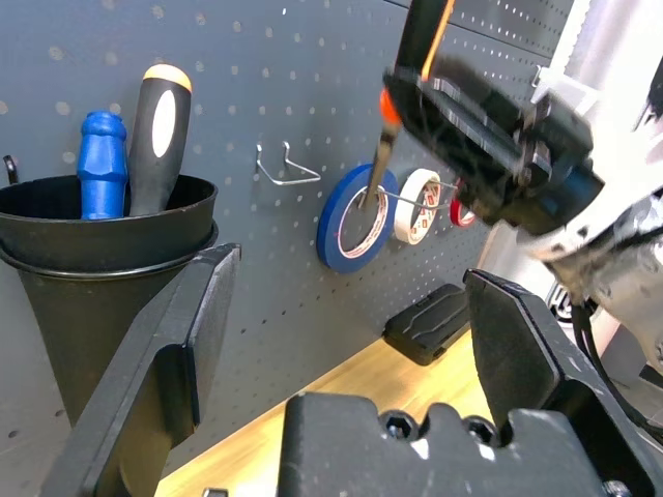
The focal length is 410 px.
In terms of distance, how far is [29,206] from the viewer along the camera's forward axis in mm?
172

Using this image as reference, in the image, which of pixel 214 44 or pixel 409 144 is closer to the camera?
pixel 214 44

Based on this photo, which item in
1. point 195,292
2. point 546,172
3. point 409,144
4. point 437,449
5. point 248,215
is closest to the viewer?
point 437,449

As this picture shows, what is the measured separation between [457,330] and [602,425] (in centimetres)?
54.1

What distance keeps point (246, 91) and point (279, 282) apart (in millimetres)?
162

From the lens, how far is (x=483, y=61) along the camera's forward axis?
0.484 m

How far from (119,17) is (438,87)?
16.6 centimetres

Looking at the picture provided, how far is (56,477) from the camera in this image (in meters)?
0.058

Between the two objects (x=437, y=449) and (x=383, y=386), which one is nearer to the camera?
(x=437, y=449)

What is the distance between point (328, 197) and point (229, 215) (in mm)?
104

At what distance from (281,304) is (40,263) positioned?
24.4cm

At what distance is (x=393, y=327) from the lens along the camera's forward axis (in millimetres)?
571

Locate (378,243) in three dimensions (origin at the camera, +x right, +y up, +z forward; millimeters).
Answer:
(53, 8, 451)

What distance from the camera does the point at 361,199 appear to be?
1.308 feet

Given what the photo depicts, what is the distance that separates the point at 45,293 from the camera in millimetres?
148

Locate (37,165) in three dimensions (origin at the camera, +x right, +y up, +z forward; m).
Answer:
(-0.146, 0.043, 0.203)

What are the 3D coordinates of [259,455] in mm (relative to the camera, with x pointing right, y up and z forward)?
(-71, -204, 408)

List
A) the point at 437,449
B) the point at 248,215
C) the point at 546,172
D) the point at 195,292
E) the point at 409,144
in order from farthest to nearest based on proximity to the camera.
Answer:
the point at 409,144 → the point at 248,215 → the point at 546,172 → the point at 195,292 → the point at 437,449

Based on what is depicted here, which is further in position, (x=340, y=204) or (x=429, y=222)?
(x=429, y=222)

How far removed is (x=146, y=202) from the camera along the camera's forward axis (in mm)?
192

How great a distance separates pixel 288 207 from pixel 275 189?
0.89 inches

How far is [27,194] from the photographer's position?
17.2 cm

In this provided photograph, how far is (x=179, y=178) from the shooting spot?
8.03 inches
